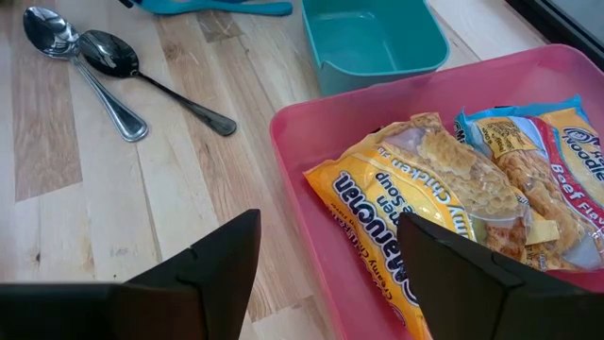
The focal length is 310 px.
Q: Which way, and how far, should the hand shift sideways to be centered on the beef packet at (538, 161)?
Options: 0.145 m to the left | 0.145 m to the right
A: 0.145 m to the right
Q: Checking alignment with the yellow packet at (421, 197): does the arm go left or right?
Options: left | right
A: right
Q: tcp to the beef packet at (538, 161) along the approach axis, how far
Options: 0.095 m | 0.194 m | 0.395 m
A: 0.095 m
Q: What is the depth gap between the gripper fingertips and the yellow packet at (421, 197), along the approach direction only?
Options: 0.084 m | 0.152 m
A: 0.084 m
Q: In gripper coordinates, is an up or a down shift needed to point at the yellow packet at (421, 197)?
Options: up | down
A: down
